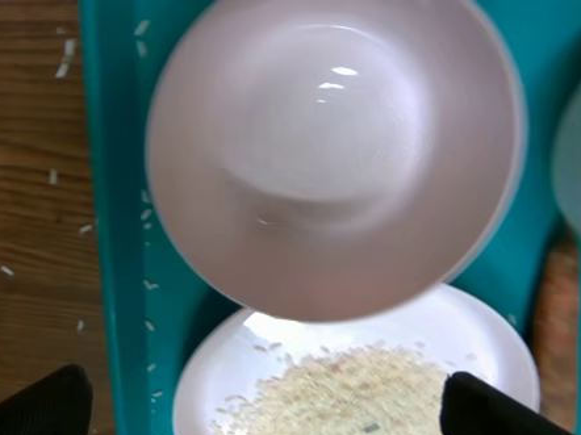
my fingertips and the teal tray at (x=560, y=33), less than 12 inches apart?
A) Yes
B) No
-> A)
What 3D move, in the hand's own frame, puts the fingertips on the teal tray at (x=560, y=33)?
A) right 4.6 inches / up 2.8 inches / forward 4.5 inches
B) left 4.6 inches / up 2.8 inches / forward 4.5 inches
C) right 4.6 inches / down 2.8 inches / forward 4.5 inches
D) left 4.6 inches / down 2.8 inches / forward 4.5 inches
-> A)
